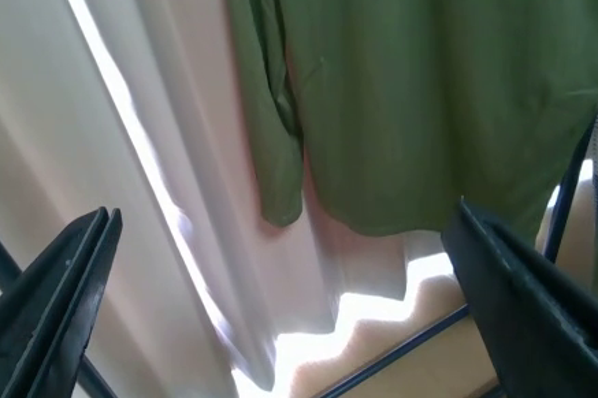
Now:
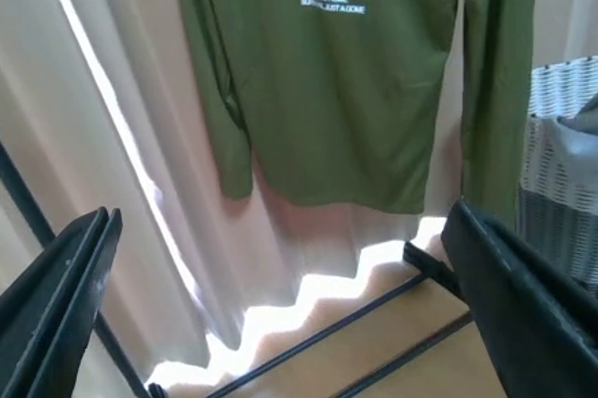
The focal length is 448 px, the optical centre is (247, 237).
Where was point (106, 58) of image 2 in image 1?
[118, 43]
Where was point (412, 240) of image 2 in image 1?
hidden
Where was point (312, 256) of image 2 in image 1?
[354, 272]
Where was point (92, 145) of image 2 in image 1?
[97, 161]
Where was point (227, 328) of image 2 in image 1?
[260, 365]
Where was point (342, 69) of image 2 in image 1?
[459, 64]
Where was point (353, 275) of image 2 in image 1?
[402, 296]
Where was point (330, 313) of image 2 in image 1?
[374, 341]
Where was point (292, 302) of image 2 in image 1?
[330, 329]
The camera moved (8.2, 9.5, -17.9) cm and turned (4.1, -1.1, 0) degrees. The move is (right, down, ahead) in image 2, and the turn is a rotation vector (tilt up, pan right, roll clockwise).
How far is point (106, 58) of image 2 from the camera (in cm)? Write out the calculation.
Match in image 1: (118, 43)
Lens distortion: small
Without the rotation = (118, 43) rotated by (-4.1, 1.1, 0) degrees = (131, 81)
Shift in x = 131 - 106 = 25 px
Pixels from centre = 131 - 247 = -116 px
Depth = (focal length * move right - pixels from centre * move ahead) / shift = (448 * 8.2 - (-116) * (-17.9)) / 25 = (3673.6 - 2076.4) / 25 = 1597.2 / 25 = 63.9 cm
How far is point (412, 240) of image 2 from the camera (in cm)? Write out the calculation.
Match in image 1: hidden, so can't triangulate
Estimated depth ~ 116.5 cm
